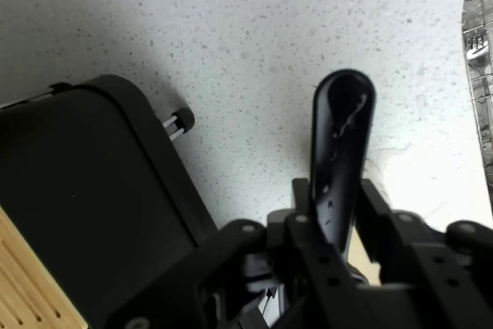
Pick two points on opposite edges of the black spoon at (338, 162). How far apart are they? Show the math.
Physical size ≈ 1.9 cm
Edge pixels: (311, 158), (362, 166)
Size in pixels = √((362 − 311)² + (166 − 158)²) = 52 px
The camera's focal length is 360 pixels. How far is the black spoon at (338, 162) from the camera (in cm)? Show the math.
Distance = focal length × physical size / size in pixels = 360 × 1.9 / 52 = 13.2 cm
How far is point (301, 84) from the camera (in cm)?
29.0
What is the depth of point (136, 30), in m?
0.301
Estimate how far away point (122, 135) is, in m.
0.233
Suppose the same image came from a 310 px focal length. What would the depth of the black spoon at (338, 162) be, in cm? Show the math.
Distance = focal length × physical size / size in pixels = 310 × 1.9 / 52 = 11.3 cm
